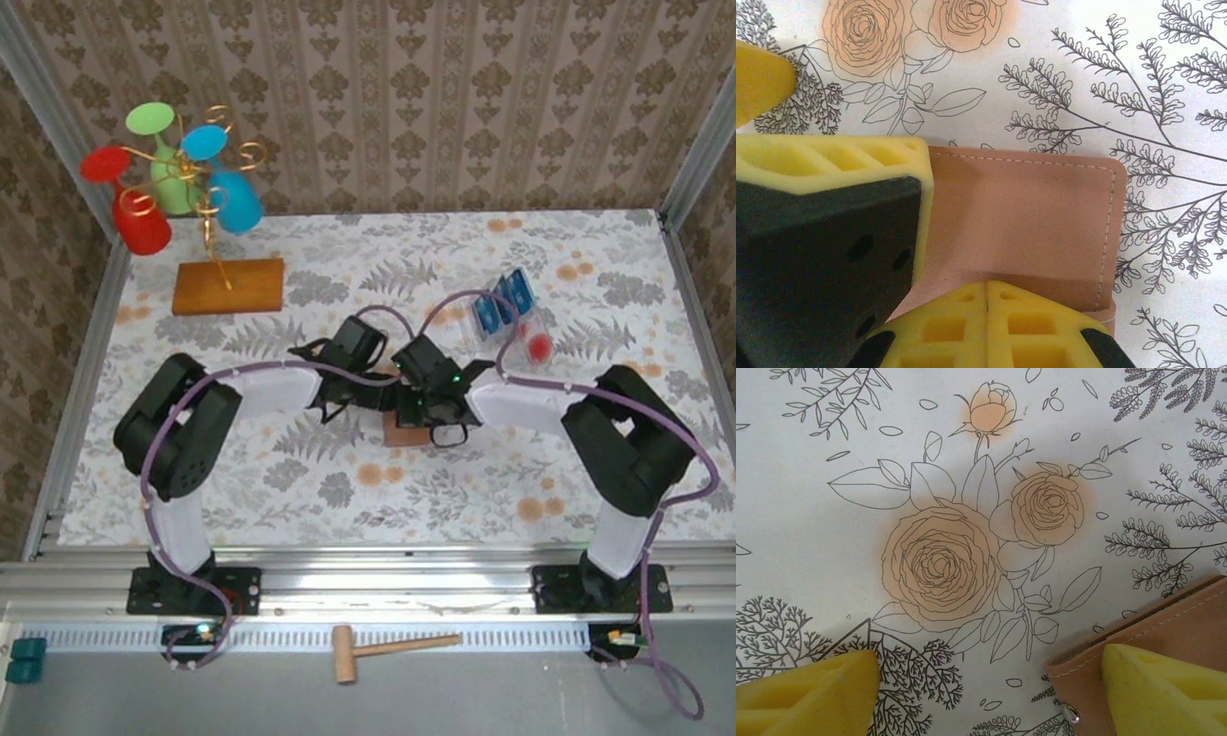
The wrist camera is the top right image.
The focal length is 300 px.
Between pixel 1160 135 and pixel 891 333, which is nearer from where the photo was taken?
pixel 891 333

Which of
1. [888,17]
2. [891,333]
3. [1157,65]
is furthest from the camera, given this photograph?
[888,17]

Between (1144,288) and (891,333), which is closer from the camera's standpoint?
(891,333)

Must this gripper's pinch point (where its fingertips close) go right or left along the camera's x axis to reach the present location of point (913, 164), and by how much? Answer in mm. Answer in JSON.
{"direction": "left", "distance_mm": 18}

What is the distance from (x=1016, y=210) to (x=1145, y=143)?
0.045 meters

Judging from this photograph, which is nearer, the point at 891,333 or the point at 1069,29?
the point at 891,333

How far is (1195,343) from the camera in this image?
0.300 feet

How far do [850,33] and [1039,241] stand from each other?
0.105 m

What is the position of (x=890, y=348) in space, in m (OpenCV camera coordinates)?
(-0.018, 0.033, 0.059)

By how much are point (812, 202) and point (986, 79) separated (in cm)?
7.7

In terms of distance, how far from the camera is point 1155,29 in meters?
0.088

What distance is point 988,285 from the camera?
0.281 ft

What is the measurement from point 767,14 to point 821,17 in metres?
0.028

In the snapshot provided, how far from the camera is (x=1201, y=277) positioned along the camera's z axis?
0.294ft

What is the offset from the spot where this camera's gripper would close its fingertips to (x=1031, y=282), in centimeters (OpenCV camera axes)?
(1.4, -0.4, 0.2)

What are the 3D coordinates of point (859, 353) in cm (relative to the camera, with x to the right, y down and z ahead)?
(-2.4, 3.3, 5.7)

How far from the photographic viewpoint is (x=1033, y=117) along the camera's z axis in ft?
0.327

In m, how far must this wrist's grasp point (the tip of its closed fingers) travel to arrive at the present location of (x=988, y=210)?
0.027

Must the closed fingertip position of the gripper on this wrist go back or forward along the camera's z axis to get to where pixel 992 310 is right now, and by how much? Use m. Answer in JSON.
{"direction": "back", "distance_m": 0.021}

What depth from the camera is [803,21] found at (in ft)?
0.397

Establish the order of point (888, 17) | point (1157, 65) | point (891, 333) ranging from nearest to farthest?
point (891, 333) < point (1157, 65) < point (888, 17)

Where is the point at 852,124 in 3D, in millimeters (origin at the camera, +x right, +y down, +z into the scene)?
(-52, -23, 118)

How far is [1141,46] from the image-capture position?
0.090 metres

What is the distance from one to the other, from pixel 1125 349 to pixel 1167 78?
8.7 centimetres

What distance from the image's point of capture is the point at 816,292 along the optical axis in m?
0.044

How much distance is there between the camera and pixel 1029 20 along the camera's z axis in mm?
98
